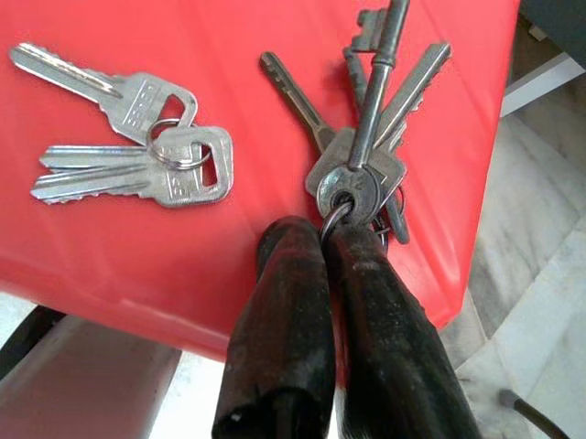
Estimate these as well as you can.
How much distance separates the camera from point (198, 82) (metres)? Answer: Approximately 0.100 metres
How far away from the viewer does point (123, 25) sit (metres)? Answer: Approximately 0.096 metres
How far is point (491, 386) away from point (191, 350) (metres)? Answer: Approximately 0.739 metres
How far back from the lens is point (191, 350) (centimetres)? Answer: Approximately 8.9 centimetres
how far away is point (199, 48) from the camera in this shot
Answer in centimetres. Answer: Approximately 10.3 centimetres
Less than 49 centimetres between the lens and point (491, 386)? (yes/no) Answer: No
